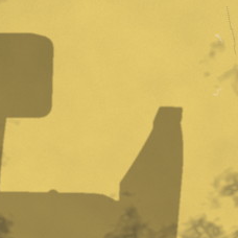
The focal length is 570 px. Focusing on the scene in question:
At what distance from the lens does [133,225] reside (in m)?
0.302

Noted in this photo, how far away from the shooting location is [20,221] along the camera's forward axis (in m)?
0.302

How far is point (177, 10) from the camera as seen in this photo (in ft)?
0.809

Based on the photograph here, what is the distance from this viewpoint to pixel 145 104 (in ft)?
0.881
